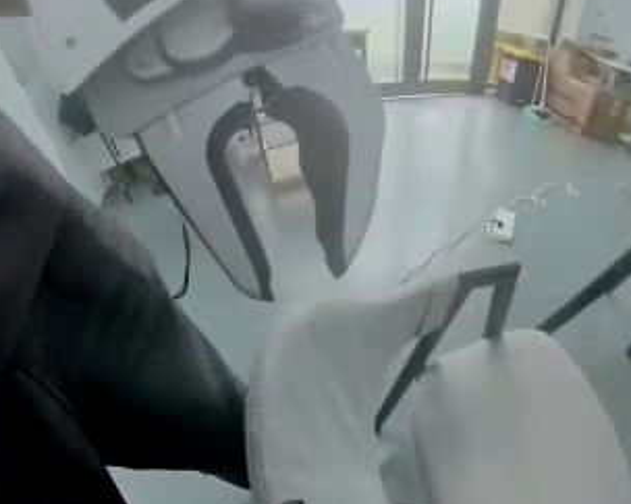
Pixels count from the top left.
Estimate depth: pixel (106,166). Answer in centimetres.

238 centimetres

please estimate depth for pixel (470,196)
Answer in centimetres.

172 centimetres

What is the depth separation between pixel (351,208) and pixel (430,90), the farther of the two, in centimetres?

283 centimetres

